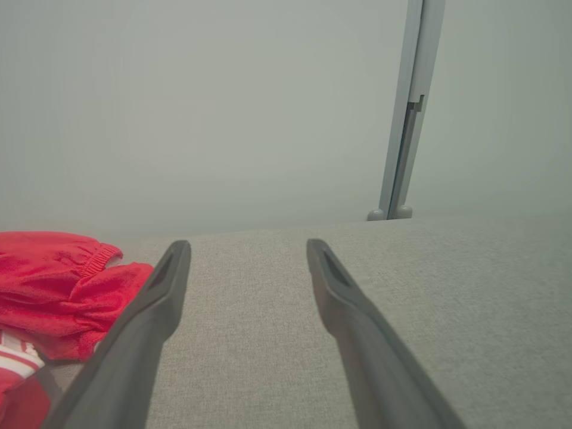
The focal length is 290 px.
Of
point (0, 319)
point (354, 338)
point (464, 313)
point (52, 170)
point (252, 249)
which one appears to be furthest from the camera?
point (52, 170)

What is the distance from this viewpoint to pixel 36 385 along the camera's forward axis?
0.592 feet

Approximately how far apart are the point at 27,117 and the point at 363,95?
0.702 metres

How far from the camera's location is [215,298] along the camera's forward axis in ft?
0.954

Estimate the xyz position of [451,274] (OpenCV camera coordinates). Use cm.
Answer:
(17.7, 6.5, 32.6)

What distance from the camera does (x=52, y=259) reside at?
0.227 meters

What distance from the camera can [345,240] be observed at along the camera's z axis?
40.0cm

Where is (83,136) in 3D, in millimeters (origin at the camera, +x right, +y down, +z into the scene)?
(-429, -167, 578)

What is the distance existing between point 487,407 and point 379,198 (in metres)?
0.596

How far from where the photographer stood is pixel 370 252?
0.369 metres

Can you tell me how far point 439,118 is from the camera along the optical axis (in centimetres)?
70.3

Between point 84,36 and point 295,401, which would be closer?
point 295,401

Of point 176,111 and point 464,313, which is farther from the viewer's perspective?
point 176,111

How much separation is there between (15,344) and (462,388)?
32.3cm

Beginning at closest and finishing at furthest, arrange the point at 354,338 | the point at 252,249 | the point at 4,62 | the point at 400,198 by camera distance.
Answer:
the point at 354,338 < the point at 252,249 < the point at 4,62 < the point at 400,198

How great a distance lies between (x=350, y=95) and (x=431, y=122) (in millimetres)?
207

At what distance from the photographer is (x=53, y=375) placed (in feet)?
0.687

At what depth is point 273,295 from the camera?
294 mm

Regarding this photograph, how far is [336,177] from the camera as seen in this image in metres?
0.718

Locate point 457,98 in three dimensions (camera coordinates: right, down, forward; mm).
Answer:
(377, -256, 687)

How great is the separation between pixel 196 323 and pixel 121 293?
7.2cm

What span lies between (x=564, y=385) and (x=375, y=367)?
10.07 inches

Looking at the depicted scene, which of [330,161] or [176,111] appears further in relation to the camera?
[330,161]
